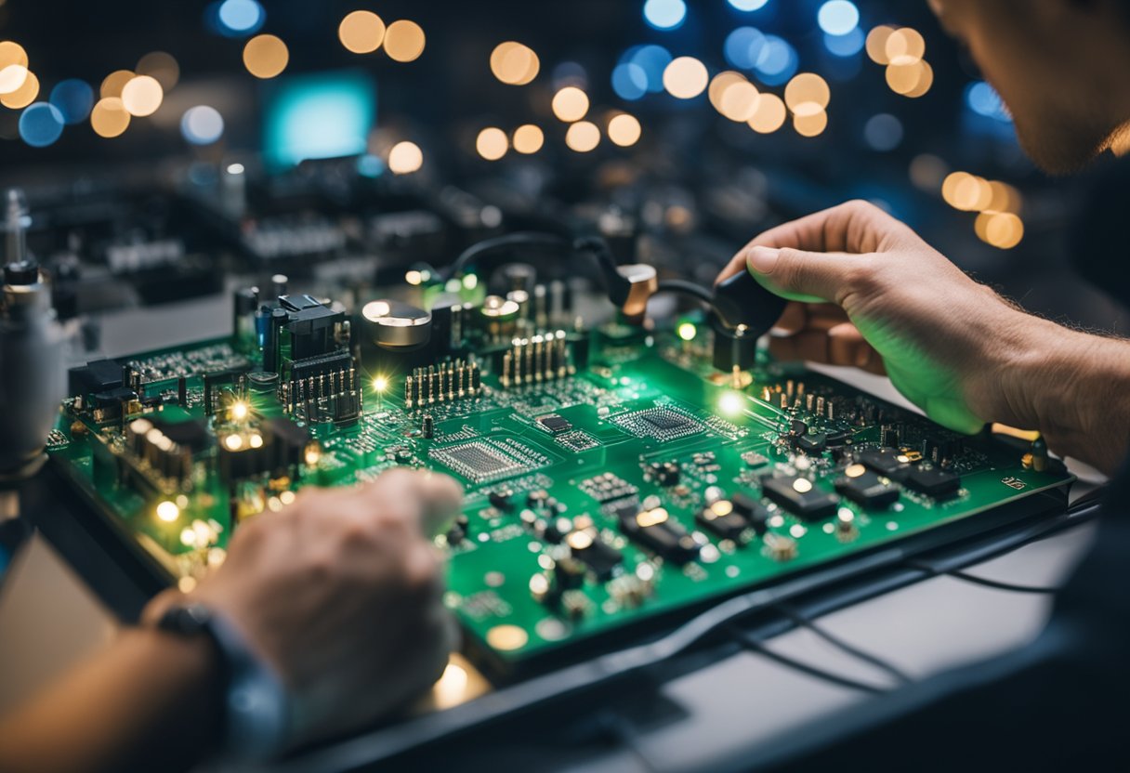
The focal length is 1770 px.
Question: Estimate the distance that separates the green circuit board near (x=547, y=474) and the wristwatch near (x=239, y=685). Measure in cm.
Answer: ~18.9 cm

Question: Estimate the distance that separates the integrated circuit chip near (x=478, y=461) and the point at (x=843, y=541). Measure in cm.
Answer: ~15.2 cm

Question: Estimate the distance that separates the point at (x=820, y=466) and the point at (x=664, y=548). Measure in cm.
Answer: ~10.9 cm

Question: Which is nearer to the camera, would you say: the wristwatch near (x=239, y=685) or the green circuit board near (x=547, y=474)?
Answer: The wristwatch

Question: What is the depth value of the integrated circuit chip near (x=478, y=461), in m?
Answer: ~0.725 m

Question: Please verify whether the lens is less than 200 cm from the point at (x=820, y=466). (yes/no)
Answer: Yes

